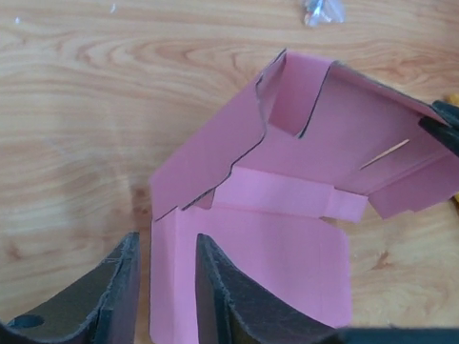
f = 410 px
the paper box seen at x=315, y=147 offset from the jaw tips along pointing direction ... 8 centimeters
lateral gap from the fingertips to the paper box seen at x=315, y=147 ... 8 centimeters to the right
